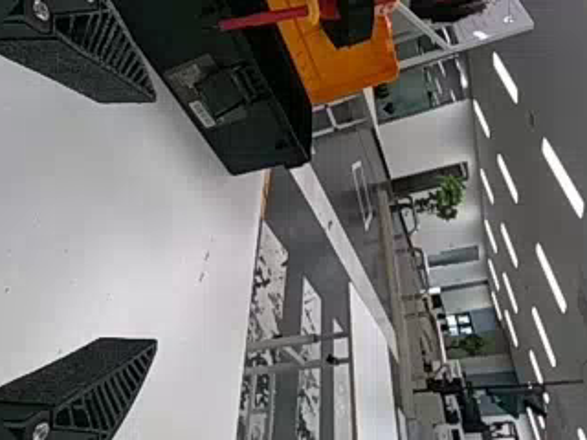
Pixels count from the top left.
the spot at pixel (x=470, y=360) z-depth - 1118.0cm
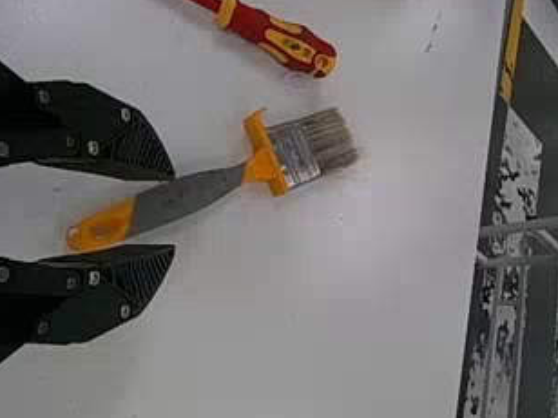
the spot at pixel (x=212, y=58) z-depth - 29.3cm
